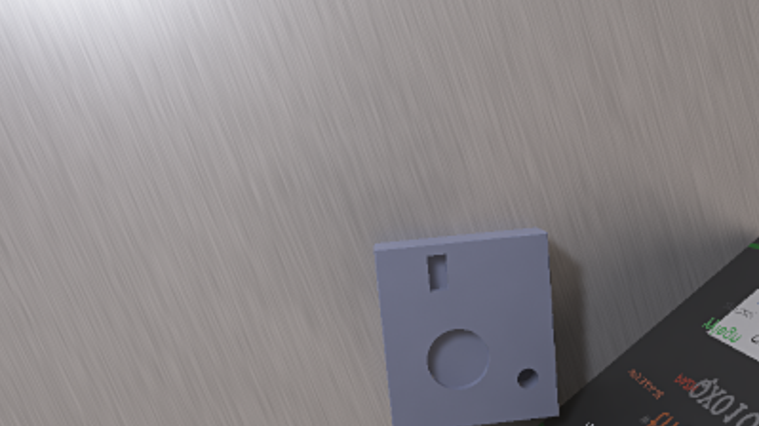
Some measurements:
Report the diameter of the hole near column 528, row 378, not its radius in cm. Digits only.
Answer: 1.0
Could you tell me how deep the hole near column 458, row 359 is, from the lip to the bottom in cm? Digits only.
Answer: 0.4
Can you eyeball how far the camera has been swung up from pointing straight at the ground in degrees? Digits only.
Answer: 5
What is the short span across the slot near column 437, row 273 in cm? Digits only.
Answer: 0.9
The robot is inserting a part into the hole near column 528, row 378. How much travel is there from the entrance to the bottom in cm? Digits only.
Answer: 1.1
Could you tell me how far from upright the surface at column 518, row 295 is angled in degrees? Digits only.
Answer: 90
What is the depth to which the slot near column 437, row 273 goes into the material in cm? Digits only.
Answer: 0.5
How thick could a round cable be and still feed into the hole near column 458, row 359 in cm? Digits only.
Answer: 2.9
